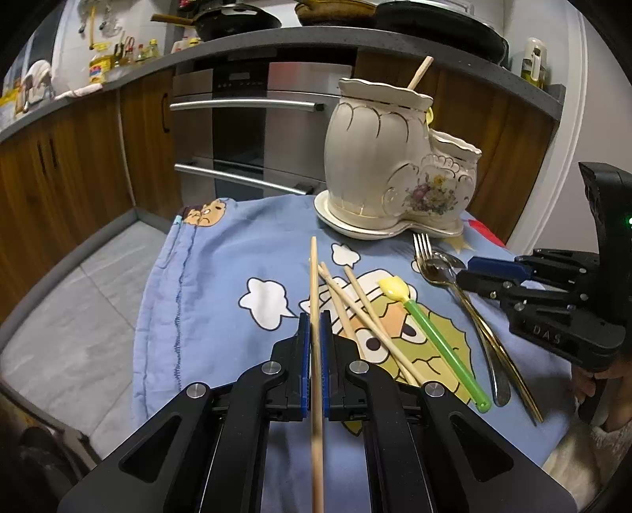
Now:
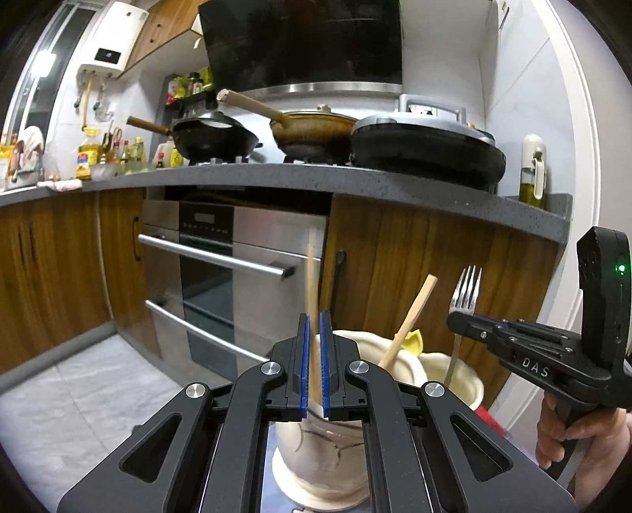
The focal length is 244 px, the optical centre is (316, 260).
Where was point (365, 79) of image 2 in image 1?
out of view
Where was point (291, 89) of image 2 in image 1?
out of view
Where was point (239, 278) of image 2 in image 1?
[272, 116]
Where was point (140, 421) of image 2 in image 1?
[165, 289]
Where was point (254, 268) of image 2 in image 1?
[288, 104]
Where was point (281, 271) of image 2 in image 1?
[312, 104]
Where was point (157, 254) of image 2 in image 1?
[188, 119]
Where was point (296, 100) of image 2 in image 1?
out of view
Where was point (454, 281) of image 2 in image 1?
[461, 125]
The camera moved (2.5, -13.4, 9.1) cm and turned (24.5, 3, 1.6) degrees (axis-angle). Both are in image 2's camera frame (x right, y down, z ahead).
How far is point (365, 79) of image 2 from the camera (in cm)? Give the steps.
Match in image 1: out of view, so can't triangulate
Estimated depth ~ 74.3 cm
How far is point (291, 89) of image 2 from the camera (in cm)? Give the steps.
Match in image 1: out of view, so can't triangulate
Estimated depth ~ 86.2 cm
